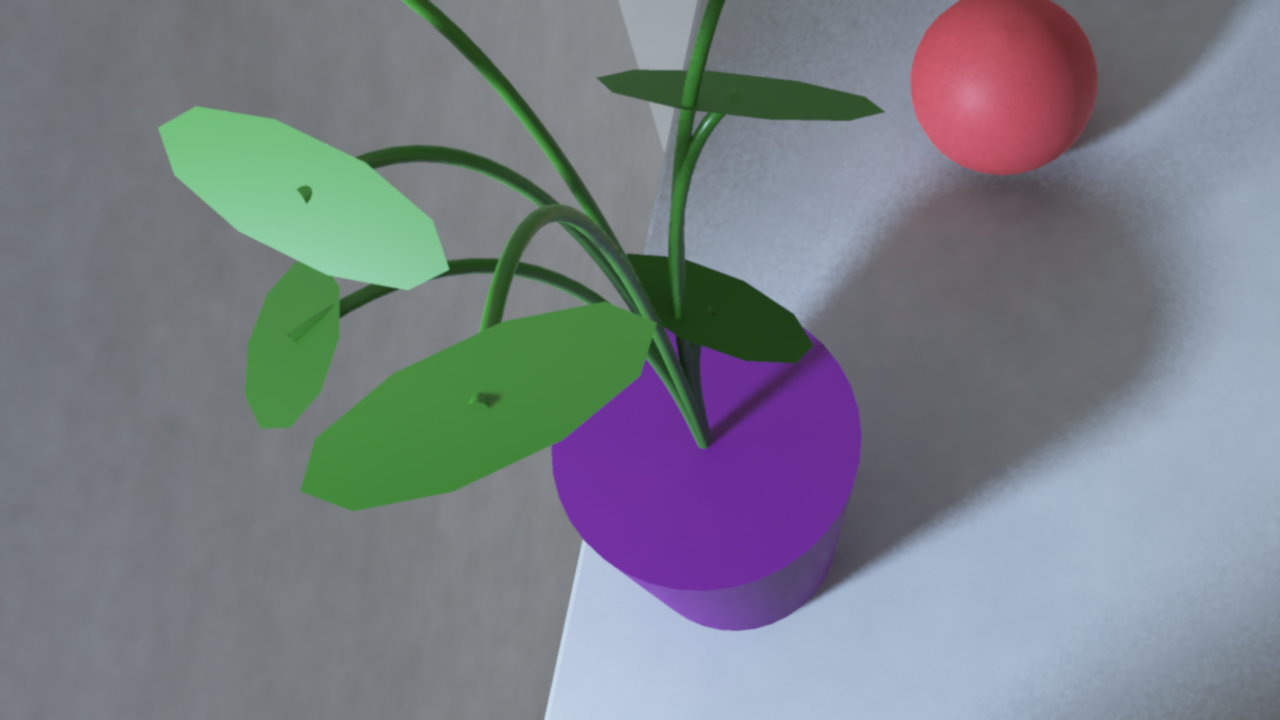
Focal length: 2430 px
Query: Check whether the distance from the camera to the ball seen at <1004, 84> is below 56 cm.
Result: no
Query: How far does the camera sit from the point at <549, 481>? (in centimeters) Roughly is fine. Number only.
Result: 162
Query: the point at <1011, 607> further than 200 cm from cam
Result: no
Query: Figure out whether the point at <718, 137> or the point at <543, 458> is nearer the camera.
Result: point at <718, 137>
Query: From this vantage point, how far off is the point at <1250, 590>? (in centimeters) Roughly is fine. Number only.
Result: 82
